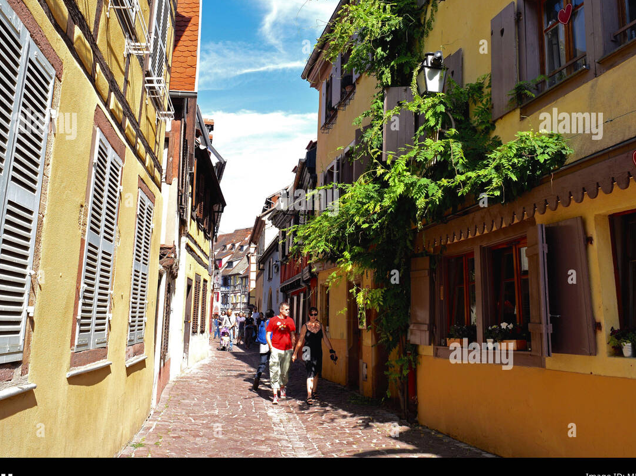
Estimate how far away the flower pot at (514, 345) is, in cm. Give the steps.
Opposite edges: (501, 345), (528, 345)
Real size ≈ 31.3 cm
Size in the image = 528 - 501 = 27 px
Focal length ≈ 570 px
Depth = focal length * real size / size in the image = 570 * 31.3 / 27 = 660.8 cm
